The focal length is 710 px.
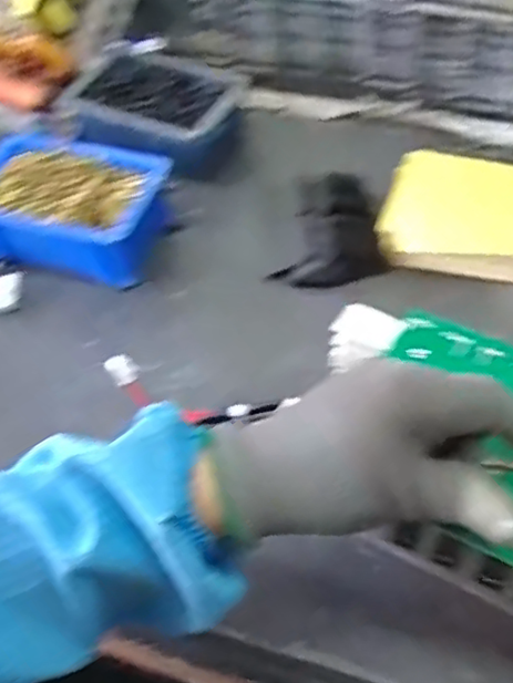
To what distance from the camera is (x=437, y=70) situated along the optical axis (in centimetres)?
71.0

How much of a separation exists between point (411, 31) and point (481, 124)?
0.353ft

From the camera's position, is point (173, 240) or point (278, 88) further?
point (278, 88)

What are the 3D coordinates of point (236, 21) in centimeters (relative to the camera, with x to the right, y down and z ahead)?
(-1.7, -30.8, 72.6)

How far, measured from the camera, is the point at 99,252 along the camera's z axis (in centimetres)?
56.0

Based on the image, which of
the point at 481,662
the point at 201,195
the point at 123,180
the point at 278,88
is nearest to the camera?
the point at 481,662

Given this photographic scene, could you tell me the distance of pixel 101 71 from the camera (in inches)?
26.50

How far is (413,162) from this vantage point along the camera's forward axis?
596 mm

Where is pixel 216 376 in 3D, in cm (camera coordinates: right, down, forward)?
(-2.8, 2.8, 51.7)

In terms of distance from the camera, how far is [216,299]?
22.43 inches

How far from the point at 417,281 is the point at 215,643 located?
1.043 feet

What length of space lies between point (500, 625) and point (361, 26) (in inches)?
22.09

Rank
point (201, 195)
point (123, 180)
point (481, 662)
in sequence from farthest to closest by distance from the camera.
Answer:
1. point (201, 195)
2. point (123, 180)
3. point (481, 662)

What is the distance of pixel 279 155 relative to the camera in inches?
26.02

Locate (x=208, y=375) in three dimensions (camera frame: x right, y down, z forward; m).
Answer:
(-0.033, 0.028, 0.518)

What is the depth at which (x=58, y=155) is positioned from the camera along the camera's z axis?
23.86 inches

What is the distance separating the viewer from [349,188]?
1.955ft

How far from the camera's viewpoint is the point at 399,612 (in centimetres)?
39.8

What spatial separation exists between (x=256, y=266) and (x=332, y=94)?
0.827ft

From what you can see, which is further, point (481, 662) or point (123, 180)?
point (123, 180)

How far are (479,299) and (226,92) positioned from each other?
284 millimetres

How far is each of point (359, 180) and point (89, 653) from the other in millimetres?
444

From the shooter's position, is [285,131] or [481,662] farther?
[285,131]
